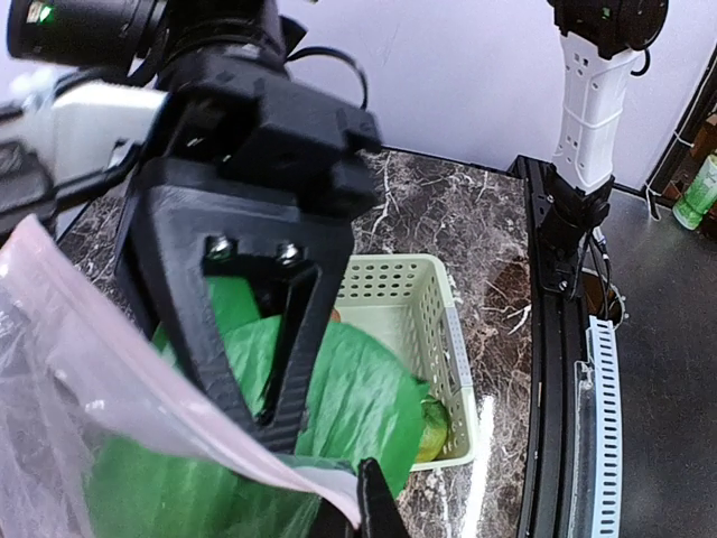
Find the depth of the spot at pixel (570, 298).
About 45.1 cm
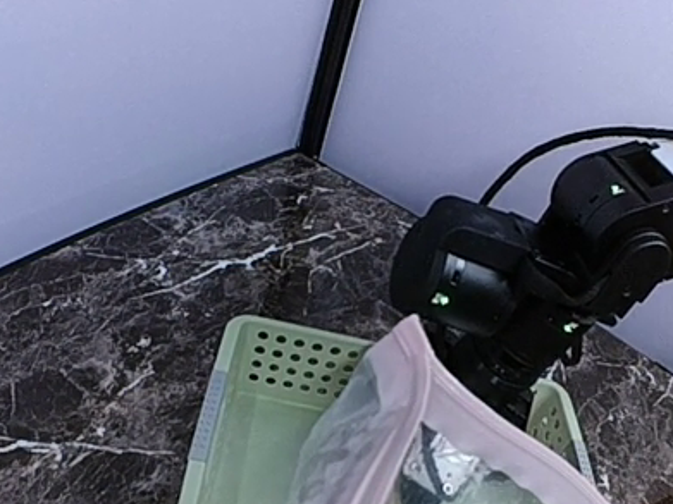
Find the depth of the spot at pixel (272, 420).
About 47.5 cm
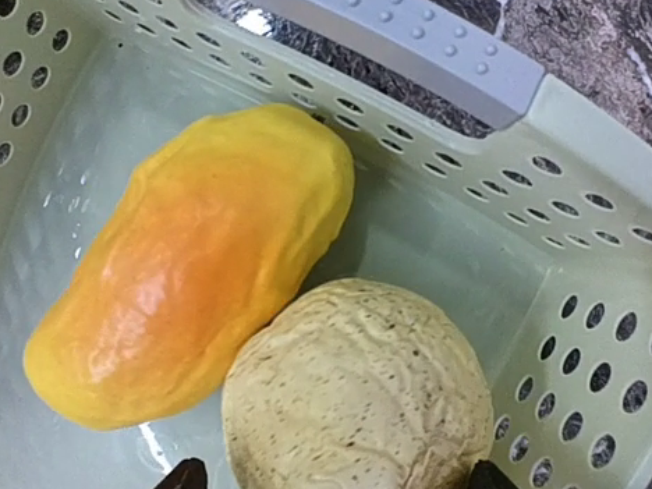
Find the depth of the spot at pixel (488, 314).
About 15.7 cm
